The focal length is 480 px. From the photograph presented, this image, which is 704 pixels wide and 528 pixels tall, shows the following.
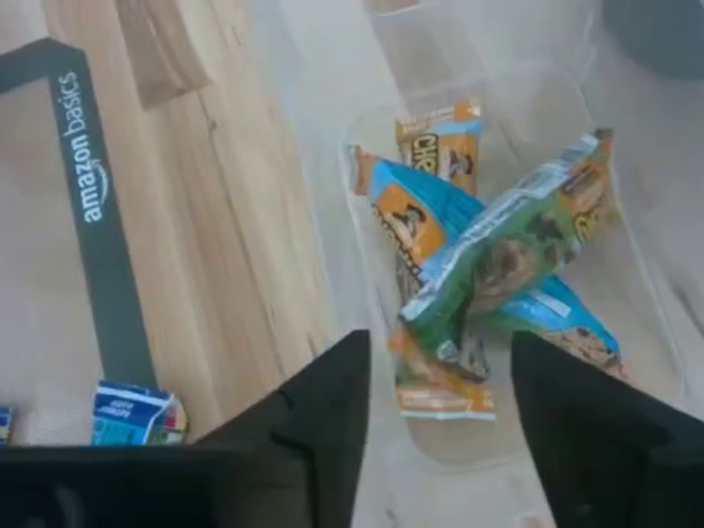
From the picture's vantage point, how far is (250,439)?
0.198 feet

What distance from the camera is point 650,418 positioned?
62 millimetres

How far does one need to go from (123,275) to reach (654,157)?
26.6 centimetres

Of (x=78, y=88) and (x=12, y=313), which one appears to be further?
(x=78, y=88)

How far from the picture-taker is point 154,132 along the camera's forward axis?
0.267 m

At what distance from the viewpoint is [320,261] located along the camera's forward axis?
23.1cm

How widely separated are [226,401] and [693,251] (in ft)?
0.730

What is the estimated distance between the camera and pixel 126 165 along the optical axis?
266mm

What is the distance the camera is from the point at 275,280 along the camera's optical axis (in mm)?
234

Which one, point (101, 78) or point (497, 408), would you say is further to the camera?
point (101, 78)

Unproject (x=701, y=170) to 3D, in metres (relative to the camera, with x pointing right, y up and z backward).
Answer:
(0.161, 0.043, -0.204)

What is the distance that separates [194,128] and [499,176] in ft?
0.533

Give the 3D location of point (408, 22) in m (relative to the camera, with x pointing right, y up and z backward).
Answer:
(0.031, 0.128, -0.251)

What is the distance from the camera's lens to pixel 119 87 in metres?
0.278

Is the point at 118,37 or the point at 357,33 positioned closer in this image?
the point at 357,33

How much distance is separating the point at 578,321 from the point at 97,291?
22.8 cm

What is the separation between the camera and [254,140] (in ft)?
0.831

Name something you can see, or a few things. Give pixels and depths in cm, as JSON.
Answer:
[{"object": "green-wrapped bar", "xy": [512, 242], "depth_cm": 16.3}]
